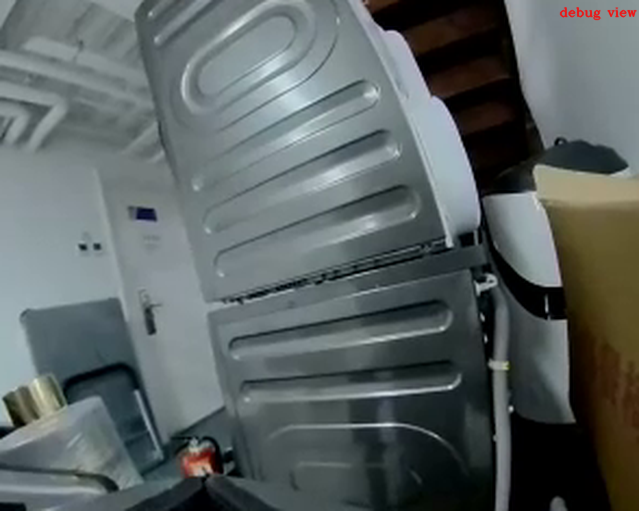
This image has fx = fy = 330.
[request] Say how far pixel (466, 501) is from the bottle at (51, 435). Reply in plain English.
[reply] The actual distance between pixel (466, 501) and the bottle at (51, 435) is close to 62.0 centimetres.
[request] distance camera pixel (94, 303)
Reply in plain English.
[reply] The z-distance from the camera to pixel (94, 303) is 150.9 centimetres.
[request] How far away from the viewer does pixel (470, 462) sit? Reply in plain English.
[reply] Looking through the camera, pixel (470, 462) is about 47.4 centimetres away.
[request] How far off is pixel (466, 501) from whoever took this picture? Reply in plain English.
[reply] Pixel (466, 501) lies at roughly 46.8 centimetres from the camera.
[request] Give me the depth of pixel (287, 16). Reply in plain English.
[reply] Pixel (287, 16) is at a depth of 57.2 centimetres.
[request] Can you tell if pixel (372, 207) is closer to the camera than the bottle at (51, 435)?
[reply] no
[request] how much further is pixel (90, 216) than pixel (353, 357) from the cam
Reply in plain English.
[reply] Seen from the camera, pixel (90, 216) lies further off than pixel (353, 357) by about 129.3 centimetres.
